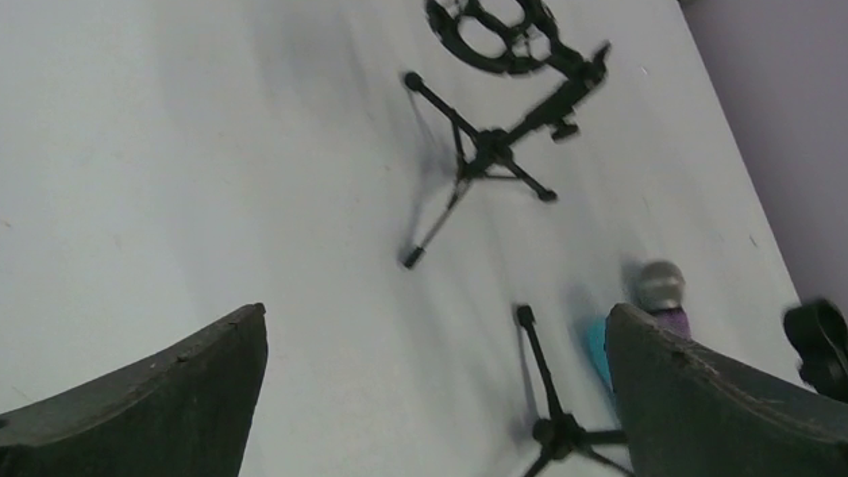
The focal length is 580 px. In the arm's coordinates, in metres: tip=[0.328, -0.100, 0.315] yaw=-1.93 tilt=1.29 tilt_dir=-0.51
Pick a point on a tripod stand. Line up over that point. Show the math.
Tripod stand: at (561, 435)
Spot straight below the gripper: (231, 415)
Offset right in the image ≈ 0.264 m
Offset up in the image ≈ -0.008 m
Image right, in the arm's axes = (cos(yaw), sin(yaw)) = (cos(-1.93), sin(-1.93)) = (-0.352, -0.936)
Image up, in the arm's axes = (-sin(yaw), cos(yaw)) = (0.936, -0.352)
Move = offset right · image right + offset up · image up = 0.264 · (-0.352, -0.936) + (-0.008) · (0.936, -0.352) = (-0.100, -0.244) m
Target = tip + move = (0.328, -0.100) + (-0.100, -0.244) = (0.228, -0.344) m
Distance to move = √((-0.100)² + (-0.244)²) = 0.264 m
Lined up before moving (within 0.02 m)? 0.264 ≥ 0.02, so no
